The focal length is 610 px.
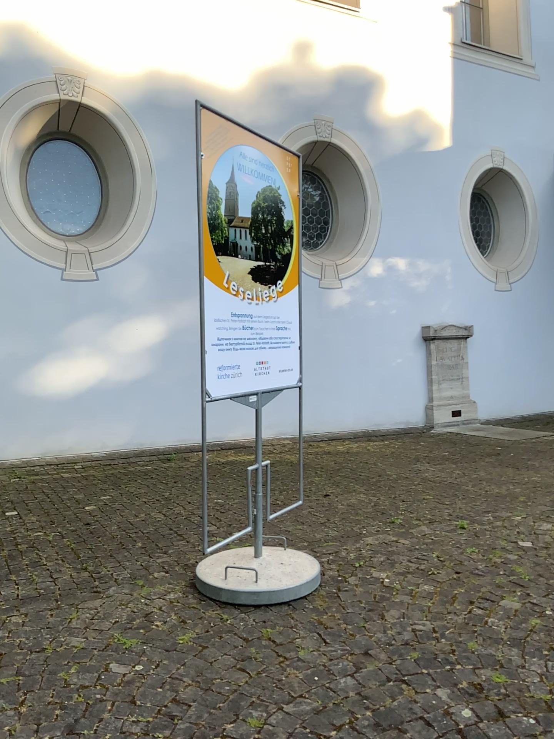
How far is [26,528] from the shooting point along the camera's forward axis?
4090 millimetres

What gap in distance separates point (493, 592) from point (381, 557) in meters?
0.67

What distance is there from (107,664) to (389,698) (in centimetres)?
105

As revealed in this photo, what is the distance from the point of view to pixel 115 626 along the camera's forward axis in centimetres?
261

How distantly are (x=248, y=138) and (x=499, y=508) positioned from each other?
125 inches

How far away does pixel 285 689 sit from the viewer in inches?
85.0

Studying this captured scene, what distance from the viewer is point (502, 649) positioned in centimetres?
242

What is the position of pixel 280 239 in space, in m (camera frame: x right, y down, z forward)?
(0.02, -0.66, 3.31)

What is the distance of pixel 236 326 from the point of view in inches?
118

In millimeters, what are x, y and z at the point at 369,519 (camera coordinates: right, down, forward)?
(641, 1084, 4207)

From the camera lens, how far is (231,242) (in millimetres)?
2959

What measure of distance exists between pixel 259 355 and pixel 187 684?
1563 mm

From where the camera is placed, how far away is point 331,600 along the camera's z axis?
2.89 metres

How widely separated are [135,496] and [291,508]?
1.36 meters

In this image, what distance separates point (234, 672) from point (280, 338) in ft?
5.52

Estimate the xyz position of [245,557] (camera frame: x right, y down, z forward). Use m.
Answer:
(-0.16, 1.01, 3.18)

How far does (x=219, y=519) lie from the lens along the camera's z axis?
4.48 m

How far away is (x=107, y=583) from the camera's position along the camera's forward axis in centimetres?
309
